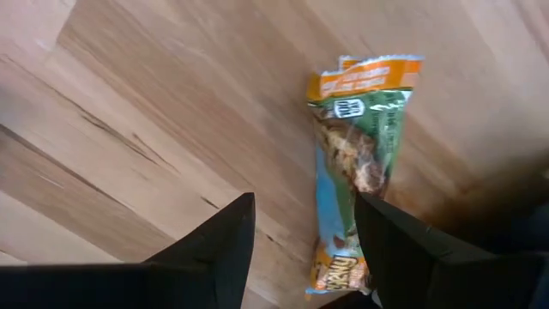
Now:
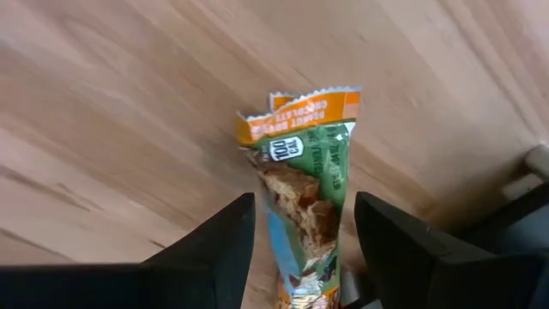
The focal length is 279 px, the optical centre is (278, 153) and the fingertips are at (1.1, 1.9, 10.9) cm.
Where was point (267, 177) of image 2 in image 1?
[329, 132]
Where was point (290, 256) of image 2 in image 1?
[336, 216]
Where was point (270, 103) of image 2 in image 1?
[339, 64]
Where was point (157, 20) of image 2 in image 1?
out of view
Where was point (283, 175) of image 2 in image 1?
[344, 132]
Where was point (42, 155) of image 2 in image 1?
[125, 105]
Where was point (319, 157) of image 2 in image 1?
[377, 119]
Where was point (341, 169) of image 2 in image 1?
[396, 133]
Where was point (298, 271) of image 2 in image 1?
[344, 232]
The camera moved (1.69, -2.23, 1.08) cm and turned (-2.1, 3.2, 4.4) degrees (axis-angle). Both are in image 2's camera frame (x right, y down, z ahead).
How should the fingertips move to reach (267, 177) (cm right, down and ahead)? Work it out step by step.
In image 1: (329, 132)
Lens distortion: small
Corrected for the turn = (329, 132) rotated by (2.1, -3.2, -4.4) degrees = (311, 119)
Shift in y = 119 - 177 = -58 px
Pixels from centre = 119 - 153 = -34 px
Depth = (focal length * move down - pixels from centre * move ahead) / shift = (279 * (-2.23) - (-34) * 1.08) / (-58) = (-622.17 - (-36.72)) / (-58) = -585.45 / (-58) = 10.1 cm
Right of the camera = (x - centre x) * depth / focal length = (267 - 278) * 10.1 / 279 = -0.4 cm
Down from the camera = (y - centre y) * depth / focal length = (177 - 153) * 10.1 / 279 = 0.9 cm
From the fingertips = (right, down, depth) - fingertips = (-0.4, 0.9, 10.1) - (1.1, 1.9, 10.9) = (-1.5, -1.0, -0.8) cm
Between the fingers? maybe
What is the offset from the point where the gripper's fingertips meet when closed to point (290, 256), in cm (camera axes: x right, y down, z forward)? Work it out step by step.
In image 1: (336, 216)
Lens distortion: small
Corrected for the turn = (336, 216) rotated by (2.1, -3.2, -4.4) degrees = (324, 201)
Shift in y = 201 - 256 = -55 px
Pixels from centre = 201 - 153 = 48 px
Depth = (focal length * move down - pixels from centre * move ahead) / shift = (279 * (-2.23) - 48 * 1.08) / (-55) = (-622.17 - 51.84) / (-55) = -674.01 / (-55) = 12.3 cm
Right of the camera = (x - centre x) * depth / focal length = (290 - 278) * 12.3 / 279 = 0.5 cm
Down from the camera = (y - centre y) * depth / focal length = (256 - 153) * 12.3 / 279 = 4.5 cm
From the fingertips = (right, down, depth) - fingertips = (0.5, 4.5, 12.3) - (1.1, 1.9, 10.9) = (-0.6, 2.6, 1.4) cm
Between the fingers? no
